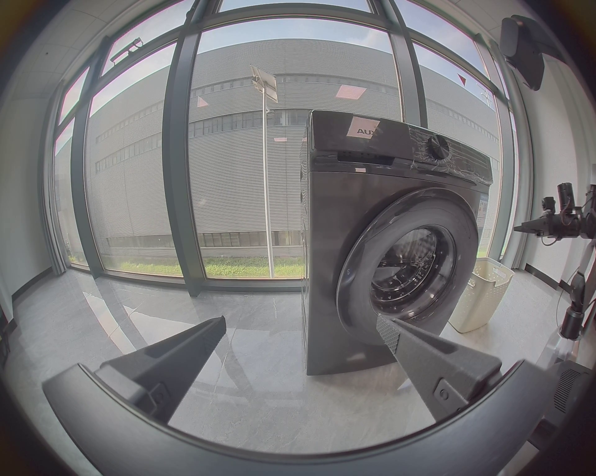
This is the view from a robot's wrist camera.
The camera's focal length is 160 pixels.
### What distance separates point column 343, row 351 from the camera, in mm?
The depth is 457 millimetres.

### Estimate, in the real 3D scene, the distance from point column 271, row 357 to point column 363, row 270. Use mm.
Close to 592 millimetres.

### Which object, point column 271, row 357 or point column 363, row 270, has more distance to the camera?
The farther one is point column 271, row 357.

### Point column 339, row 304 is how far from the camera, in mm?
Its depth is about 345 millimetres.

### How far does point column 280, row 252 lie from the point of view of this shot, in mm?
The camera is 1061 millimetres from point column 280, row 252.

### Point column 319, row 322 is how far from the camera, in mm?
Point column 319, row 322 sits about 404 millimetres away.

### please estimate depth for point column 384, row 187
Use mm.
Estimated at 296 millimetres.

### Please compute the straight-line distance between point column 384, row 187 and point column 319, row 322. Use mm.
368 millimetres

